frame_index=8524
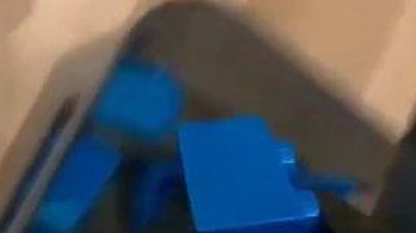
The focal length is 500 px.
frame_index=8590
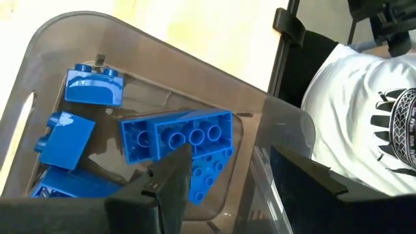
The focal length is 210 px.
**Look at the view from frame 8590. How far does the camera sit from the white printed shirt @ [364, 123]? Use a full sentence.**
In camera coordinates, the white printed shirt @ [364, 123] has a depth of 51.9 centimetres.

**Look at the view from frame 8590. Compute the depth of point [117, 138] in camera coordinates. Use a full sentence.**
Point [117, 138] sits 17.5 centimetres from the camera.

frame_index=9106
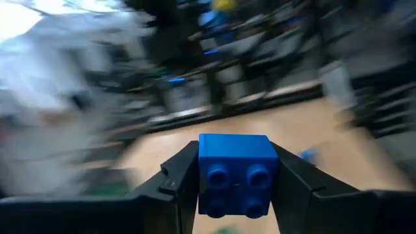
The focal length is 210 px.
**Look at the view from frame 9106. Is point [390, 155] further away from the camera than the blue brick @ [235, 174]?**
Yes.

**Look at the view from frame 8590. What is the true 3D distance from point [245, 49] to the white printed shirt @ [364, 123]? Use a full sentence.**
The distance of point [245, 49] from the white printed shirt @ [364, 123] is about 45.3 centimetres.

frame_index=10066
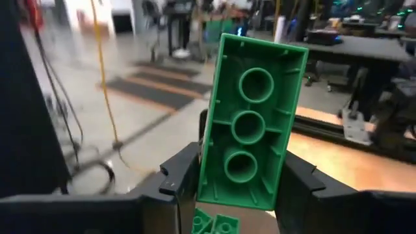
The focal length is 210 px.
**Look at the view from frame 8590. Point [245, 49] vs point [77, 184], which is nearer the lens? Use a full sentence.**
Weighing point [245, 49] against point [77, 184] for camera distance, the nearer is point [77, 184].

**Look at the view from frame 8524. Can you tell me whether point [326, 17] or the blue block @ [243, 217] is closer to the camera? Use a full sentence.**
Comparing point [326, 17] and the blue block @ [243, 217], the smaller distance from the camera belongs to the blue block @ [243, 217].

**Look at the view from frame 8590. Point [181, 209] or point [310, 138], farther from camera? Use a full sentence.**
Between point [181, 209] and point [310, 138], the more distant from the lens is point [310, 138].

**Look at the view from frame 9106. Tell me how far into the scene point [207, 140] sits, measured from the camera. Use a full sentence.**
From the lens, point [207, 140] is about 9.4 centimetres away.

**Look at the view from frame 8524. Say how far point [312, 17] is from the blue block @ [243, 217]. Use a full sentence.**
Point [312, 17] and the blue block @ [243, 217] are 19.0 centimetres apart.

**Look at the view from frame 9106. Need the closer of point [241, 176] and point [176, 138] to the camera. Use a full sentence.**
Of point [241, 176] and point [176, 138], the shallower in depth is point [241, 176].

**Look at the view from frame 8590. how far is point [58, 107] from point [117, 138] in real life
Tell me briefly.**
Straight-line distance, point [117, 138] to point [58, 107]: 4.8 centimetres.

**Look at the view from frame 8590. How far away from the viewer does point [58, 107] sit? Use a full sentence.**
Relative to the camera, point [58, 107] sits at a depth of 14.9 centimetres.

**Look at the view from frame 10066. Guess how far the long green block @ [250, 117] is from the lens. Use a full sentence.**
The camera sees the long green block @ [250, 117] at a depth of 8.7 centimetres.

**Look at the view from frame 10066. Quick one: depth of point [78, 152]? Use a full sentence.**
Point [78, 152] lies at roughly 160.2 centimetres from the camera.

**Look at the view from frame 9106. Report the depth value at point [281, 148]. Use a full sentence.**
The distance from the camera to point [281, 148] is 9.5 centimetres.

